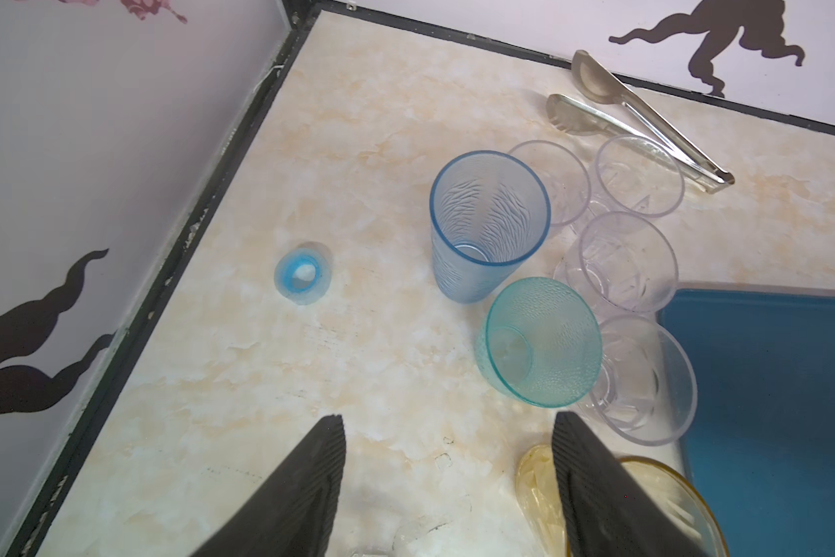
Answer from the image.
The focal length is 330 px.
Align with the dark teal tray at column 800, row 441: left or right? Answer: right
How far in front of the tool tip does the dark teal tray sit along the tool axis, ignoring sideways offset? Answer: 14 centimeters
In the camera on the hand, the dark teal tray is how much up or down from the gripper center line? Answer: 21 centimeters down
